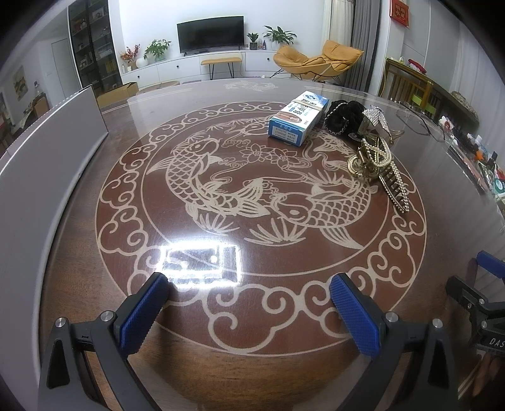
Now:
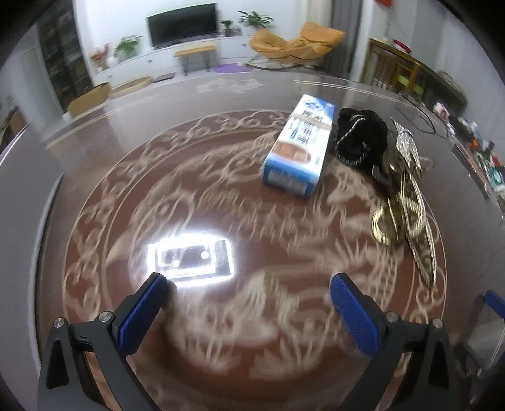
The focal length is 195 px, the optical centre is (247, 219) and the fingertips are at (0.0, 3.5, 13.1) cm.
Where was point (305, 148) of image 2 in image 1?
[298, 116]
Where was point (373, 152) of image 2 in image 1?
[351, 123]
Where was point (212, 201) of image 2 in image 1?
[231, 144]
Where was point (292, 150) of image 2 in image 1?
[288, 116]
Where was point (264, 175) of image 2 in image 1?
[269, 130]
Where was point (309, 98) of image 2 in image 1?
[309, 93]
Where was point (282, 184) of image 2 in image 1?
[281, 136]
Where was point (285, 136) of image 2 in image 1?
[285, 110]
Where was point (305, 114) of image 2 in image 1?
[303, 101]
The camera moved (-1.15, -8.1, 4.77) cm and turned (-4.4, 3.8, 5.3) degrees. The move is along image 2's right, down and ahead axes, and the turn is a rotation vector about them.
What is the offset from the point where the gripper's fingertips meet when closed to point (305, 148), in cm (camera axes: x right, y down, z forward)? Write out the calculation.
In image 1: (298, 116)
Lens distortion: too large to triangulate
Estimated depth ≈ 14.0 cm
Right of the camera ≈ 4.5 cm
Down from the camera ≈ -5.5 cm
Offset = (right, down, depth) - fingertips = (4.5, -5.5, 14.0) - (0.0, 3.5, 13.1) = (4.5, -9.0, 0.9) cm
Would the fingertips close on that exact spot? no
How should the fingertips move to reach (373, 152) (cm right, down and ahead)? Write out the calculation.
In image 1: (351, 123)
Lens distortion: too large to triangulate
Estimated depth ≈ 14.9 cm
Right of the camera ≈ 12.0 cm
Down from the camera ≈ -6.3 cm
Offset = (right, down, depth) - fingertips = (12.0, -6.3, 14.9) - (0.0, 3.5, 13.1) = (12.0, -9.8, 1.8) cm
Would the fingertips close on that exact spot? no
